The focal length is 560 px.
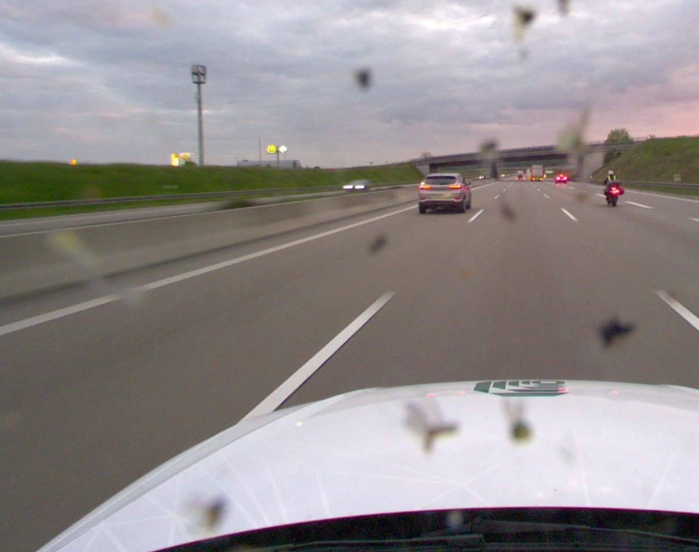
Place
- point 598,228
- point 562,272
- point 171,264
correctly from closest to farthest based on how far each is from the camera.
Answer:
point 562,272 → point 171,264 → point 598,228

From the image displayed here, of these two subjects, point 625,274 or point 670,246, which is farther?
point 670,246

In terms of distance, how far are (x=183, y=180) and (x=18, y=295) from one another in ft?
166

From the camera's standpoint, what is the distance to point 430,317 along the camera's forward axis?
6.43m

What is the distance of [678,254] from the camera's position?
9.48 metres

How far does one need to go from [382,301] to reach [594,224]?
1101 cm

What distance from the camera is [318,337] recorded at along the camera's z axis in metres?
6.03

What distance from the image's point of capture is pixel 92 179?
4780 centimetres

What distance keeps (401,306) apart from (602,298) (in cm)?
250

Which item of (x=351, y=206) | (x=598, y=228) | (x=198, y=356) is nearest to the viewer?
(x=198, y=356)

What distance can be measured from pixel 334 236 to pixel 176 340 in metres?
9.68

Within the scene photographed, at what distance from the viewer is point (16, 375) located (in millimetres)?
5705

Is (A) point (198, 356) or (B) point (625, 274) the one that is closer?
(A) point (198, 356)

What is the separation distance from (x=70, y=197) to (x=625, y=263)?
1616 inches

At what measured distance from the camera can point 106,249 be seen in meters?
10.5

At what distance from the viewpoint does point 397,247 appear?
503 inches

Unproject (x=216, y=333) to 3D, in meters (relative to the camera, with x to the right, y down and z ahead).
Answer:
(-1.24, 0.53, 6.55)

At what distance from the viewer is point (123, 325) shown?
283 inches

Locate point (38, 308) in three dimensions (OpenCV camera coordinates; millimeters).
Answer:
(-3637, 274, 8509)

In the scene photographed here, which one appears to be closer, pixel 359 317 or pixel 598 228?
pixel 359 317

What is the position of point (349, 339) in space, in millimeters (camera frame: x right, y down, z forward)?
(70, 592, 5847)

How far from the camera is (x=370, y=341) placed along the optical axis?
5.75 metres

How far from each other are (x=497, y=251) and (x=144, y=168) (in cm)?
4976
